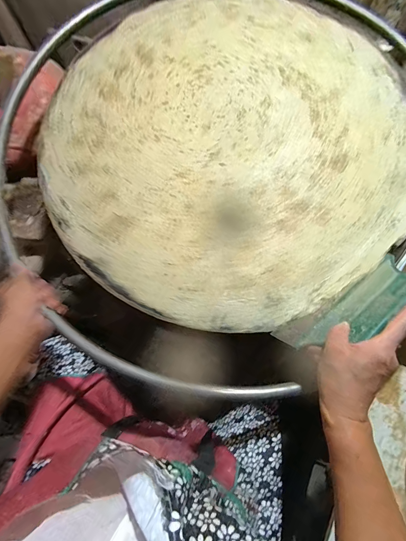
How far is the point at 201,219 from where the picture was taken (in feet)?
1.547

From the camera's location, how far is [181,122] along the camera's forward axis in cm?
53.3

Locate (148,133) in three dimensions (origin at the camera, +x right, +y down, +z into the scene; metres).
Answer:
(-0.086, -0.222, 0.528)

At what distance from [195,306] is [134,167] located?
0.816ft

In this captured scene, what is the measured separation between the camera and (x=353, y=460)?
264mm

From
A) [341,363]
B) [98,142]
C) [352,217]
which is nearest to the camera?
[341,363]

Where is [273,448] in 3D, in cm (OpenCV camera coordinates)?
(11.5, 28.9, 44.8)

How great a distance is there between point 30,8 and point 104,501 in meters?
1.373

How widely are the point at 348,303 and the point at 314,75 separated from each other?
1.386 feet

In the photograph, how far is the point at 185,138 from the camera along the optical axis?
52.1 centimetres

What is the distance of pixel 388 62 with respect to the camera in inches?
21.85

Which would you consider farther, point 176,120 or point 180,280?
point 176,120

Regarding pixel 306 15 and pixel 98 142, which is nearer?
pixel 98 142

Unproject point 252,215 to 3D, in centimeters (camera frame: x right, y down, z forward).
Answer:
(8.0, -8.2, 46.9)

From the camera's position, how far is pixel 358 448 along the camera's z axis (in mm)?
267

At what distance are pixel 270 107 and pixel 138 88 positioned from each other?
22.9 cm

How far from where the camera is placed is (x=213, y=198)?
0.483m

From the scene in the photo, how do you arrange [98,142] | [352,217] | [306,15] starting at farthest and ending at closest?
1. [306,15]
2. [98,142]
3. [352,217]

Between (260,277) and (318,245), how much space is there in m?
0.103

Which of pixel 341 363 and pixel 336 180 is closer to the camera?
pixel 341 363

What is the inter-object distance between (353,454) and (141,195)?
443 mm

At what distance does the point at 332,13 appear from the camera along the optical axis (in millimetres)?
596

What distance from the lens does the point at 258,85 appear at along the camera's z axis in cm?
54.8
